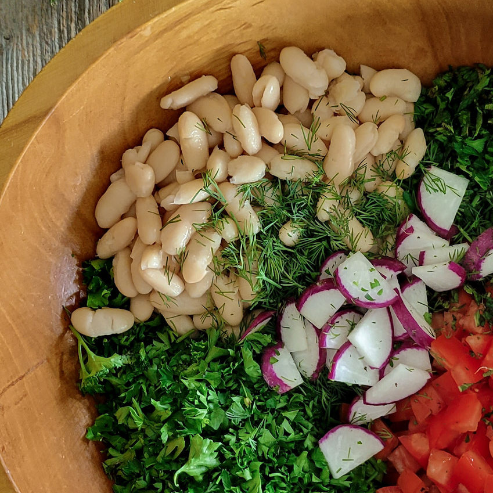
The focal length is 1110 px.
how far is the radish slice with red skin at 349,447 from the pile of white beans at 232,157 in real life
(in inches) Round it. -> 4 in
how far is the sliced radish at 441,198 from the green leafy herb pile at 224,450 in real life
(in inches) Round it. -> 5 in
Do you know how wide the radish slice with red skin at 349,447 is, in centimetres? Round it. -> 2 cm
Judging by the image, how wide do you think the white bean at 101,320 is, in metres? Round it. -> 0.01 m
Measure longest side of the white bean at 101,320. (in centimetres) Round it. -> 2 cm
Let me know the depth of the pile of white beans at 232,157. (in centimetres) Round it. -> 38 cm
